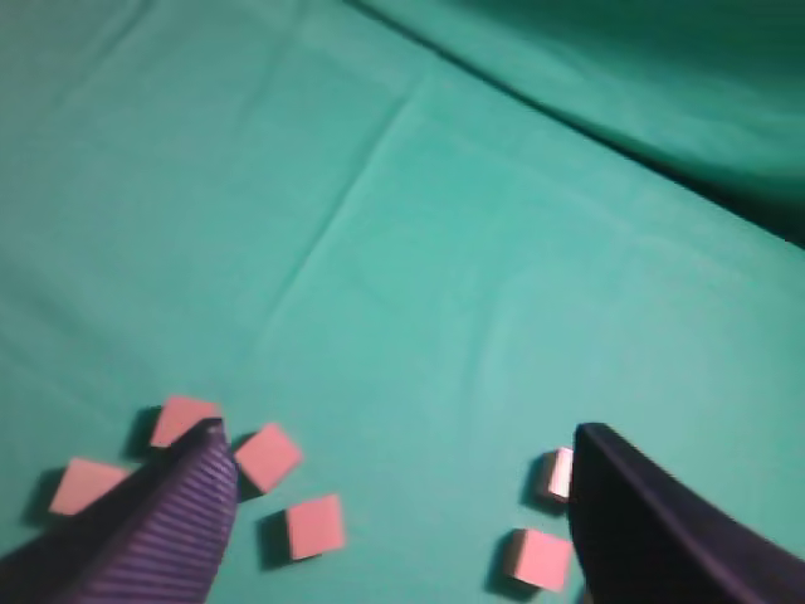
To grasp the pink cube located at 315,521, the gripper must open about 32 mm.
